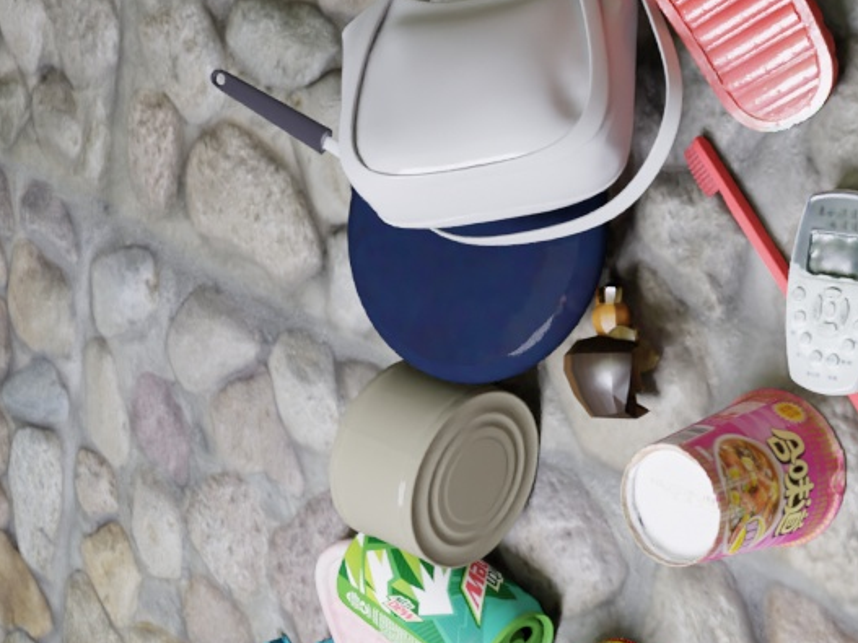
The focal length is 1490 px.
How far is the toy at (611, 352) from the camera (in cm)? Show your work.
Opposite edges: (612, 285), (612, 419)
True span: about 8.4 cm
Apparent span = 419 - 285 = 134 px
Depth = focal length * true span / apparent span = 1490 * 8.4 / 134 = 93.4 cm
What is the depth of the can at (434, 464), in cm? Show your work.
Opposite edges: (335, 435), (532, 492)
True span: about 13.7 cm
Apparent span = sqrt((532 - 335)^2 + (492 - 435)^2) = 205 px
Depth = focal length * true span / apparent span = 1490 * 13.7 / 205 = 99.6 cm
